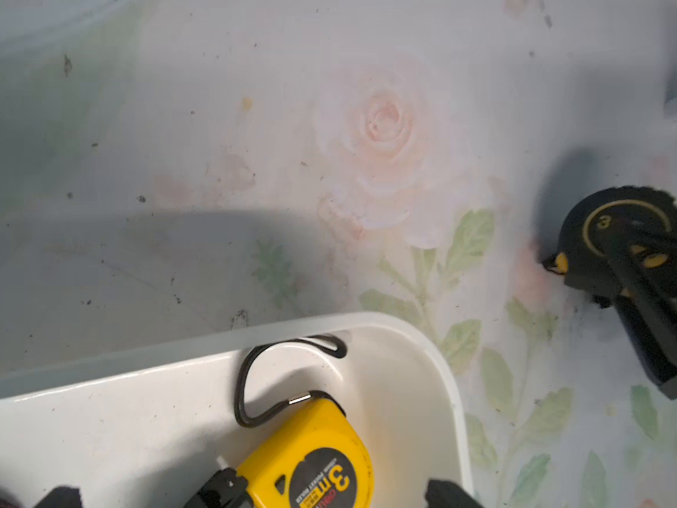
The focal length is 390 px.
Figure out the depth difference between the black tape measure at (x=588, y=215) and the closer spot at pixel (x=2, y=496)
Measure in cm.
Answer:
Close to 15.3 cm.
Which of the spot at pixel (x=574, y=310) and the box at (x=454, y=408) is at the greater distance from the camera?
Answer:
That's the spot at pixel (x=574, y=310).
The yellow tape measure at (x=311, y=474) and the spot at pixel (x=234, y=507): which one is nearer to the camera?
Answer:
The spot at pixel (x=234, y=507) is closer.
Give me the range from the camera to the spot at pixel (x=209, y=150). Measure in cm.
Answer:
That's 18.4 cm.
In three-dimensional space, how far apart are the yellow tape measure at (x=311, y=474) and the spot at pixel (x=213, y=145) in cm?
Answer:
Just about 15.3 cm.
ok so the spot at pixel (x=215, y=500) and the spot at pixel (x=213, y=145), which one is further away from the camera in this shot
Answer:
The spot at pixel (x=213, y=145) is further.
